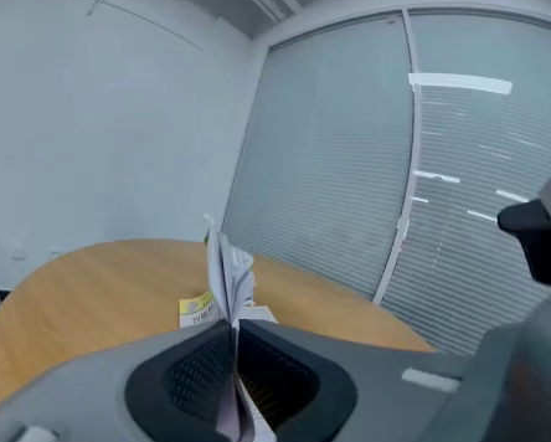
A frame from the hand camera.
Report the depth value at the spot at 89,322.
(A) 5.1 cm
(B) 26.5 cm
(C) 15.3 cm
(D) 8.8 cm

(C) 15.3 cm

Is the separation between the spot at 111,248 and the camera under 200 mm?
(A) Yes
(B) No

(B) No

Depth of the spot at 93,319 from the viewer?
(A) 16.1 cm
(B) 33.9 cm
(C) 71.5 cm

(A) 16.1 cm

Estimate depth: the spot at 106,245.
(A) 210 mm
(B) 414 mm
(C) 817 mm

(B) 414 mm

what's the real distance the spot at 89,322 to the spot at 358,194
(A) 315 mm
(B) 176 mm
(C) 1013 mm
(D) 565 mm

(C) 1013 mm

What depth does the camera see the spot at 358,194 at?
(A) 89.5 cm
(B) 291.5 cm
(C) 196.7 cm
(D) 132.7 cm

(A) 89.5 cm

